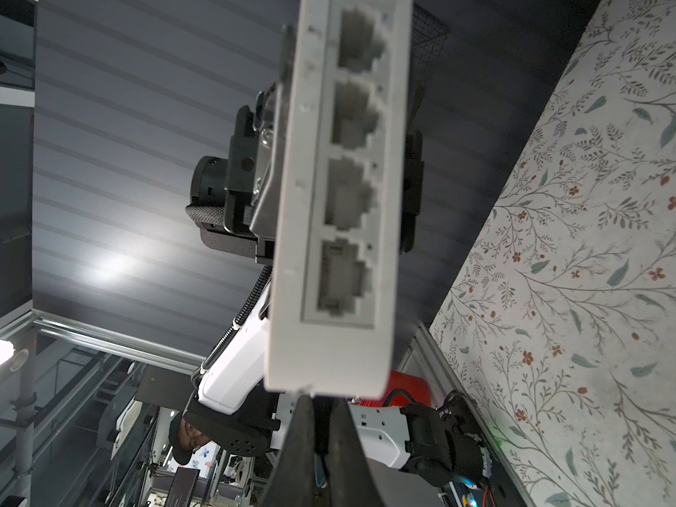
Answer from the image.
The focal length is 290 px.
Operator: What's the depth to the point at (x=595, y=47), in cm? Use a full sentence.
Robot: The depth of the point at (x=595, y=47) is 50.1 cm.
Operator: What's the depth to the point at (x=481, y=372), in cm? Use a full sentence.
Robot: The depth of the point at (x=481, y=372) is 52.9 cm.
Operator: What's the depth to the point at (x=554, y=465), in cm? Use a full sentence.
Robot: The depth of the point at (x=554, y=465) is 38.1 cm.
